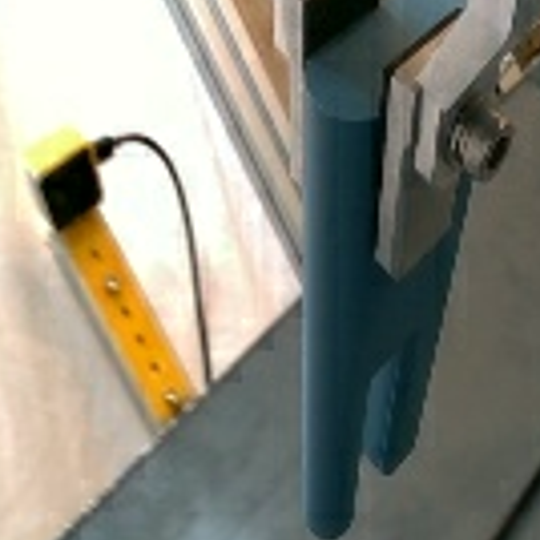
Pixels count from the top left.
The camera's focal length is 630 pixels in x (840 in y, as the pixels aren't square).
Depth of the surface at (x=126, y=167) from the viewer?
55.2 centimeters

i need the depth for the surface at (x=247, y=78)
56.6 centimeters

What is the depth value of the surface at (x=364, y=284)?
14.5 centimeters

